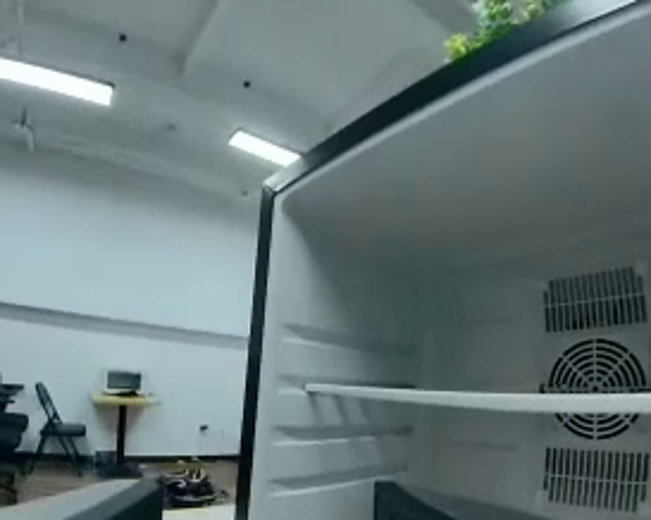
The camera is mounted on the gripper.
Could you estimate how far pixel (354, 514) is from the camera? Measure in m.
0.279
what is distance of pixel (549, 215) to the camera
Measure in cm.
27.9
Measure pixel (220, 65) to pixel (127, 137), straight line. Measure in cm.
113.9
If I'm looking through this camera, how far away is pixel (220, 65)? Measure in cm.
273.6
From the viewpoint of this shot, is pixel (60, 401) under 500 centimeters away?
Yes.
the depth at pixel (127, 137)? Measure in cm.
305.6
